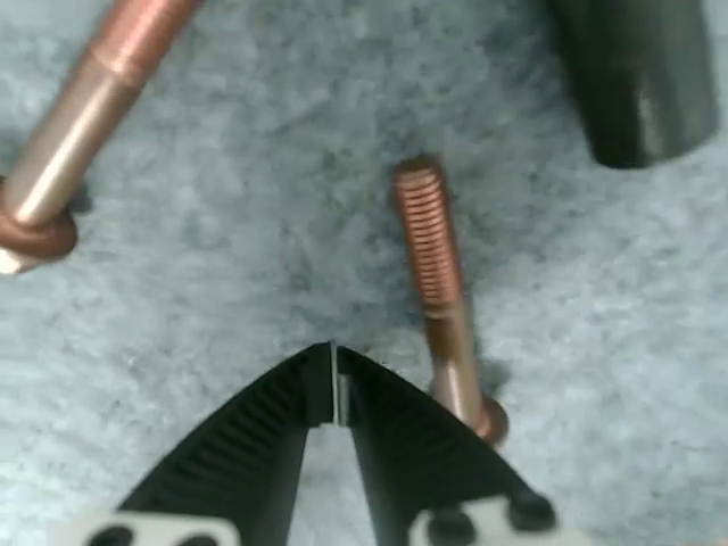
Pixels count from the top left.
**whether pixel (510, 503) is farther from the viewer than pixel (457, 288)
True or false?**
false

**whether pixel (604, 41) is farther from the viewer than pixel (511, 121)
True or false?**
false

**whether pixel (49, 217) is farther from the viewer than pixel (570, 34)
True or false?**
true

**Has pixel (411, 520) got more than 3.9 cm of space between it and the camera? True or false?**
true

